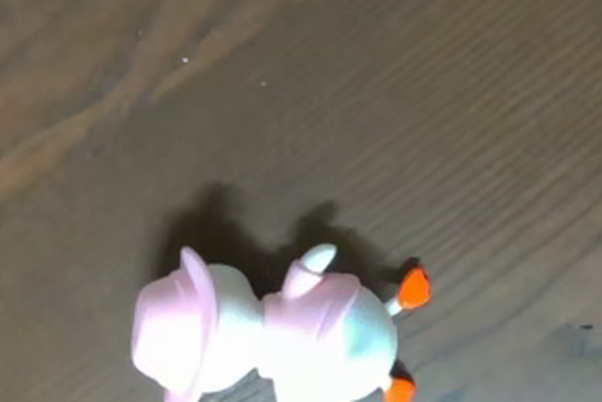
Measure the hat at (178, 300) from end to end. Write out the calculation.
True size ≈ 5.4 cm
Opposite edges: (160, 385), (190, 249)
Apparent size = √((190 − 160)² + (385 − 249)²) = 139 px
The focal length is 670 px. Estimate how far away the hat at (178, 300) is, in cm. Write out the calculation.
Distance = focal length × true size ÷ apparent size = 670 × 5.4 ÷ 139 = 26.0 cm
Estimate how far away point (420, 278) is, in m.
0.294
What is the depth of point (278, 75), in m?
0.291
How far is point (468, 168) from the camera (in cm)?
29.2
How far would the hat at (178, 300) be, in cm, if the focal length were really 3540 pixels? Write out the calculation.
Distance = focal length × true size ÷ apparent size = 3540 × 5.4 ÷ 139 = 137.5 cm
